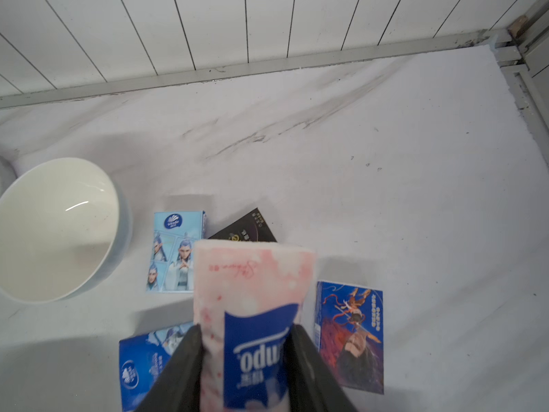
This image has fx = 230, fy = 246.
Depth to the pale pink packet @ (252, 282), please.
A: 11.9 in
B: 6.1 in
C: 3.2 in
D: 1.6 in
C

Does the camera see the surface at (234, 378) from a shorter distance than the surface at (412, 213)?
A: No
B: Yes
B

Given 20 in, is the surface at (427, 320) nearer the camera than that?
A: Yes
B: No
A

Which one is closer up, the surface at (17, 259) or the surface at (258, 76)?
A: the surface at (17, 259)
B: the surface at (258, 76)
A

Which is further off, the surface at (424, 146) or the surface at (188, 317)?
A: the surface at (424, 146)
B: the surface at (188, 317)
A

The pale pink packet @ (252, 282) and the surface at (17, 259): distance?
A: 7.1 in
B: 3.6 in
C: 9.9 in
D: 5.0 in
C

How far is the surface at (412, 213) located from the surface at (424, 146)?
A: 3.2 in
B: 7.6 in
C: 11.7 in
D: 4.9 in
A

